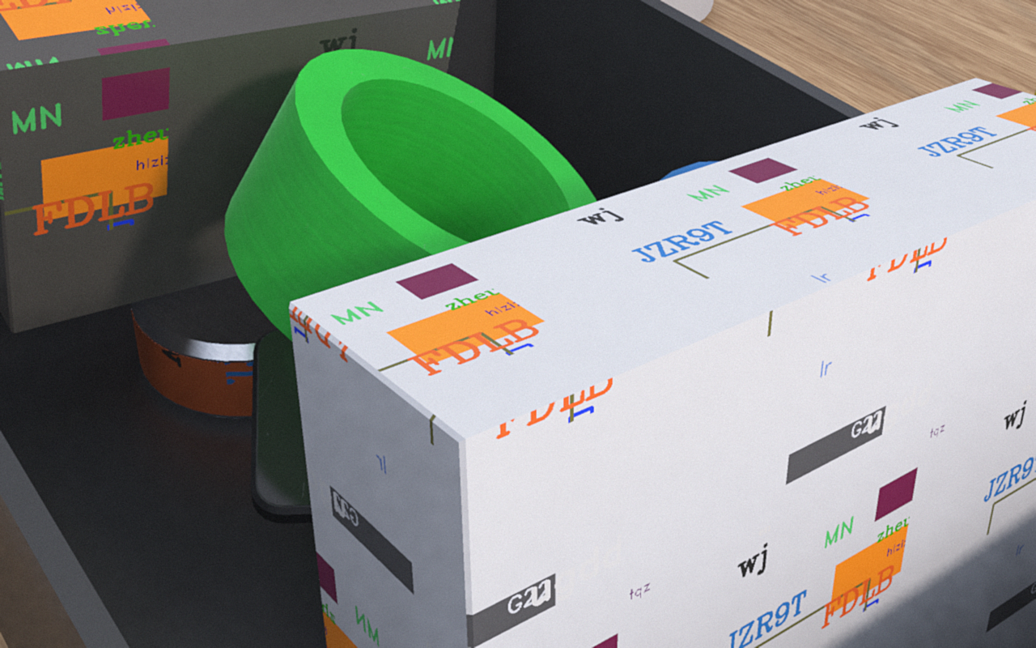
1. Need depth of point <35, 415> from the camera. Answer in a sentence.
Point <35, 415> appears at a camera distance of 47.9 centimeters.
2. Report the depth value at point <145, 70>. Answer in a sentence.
Point <145, 70> appears at a camera distance of 38.5 centimeters.
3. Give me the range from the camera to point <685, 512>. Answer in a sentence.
The z-distance from the camera to point <685, 512> is 25.3 centimeters.
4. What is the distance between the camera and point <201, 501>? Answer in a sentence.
Point <201, 501> has a depth from the camera of 44.8 centimeters.
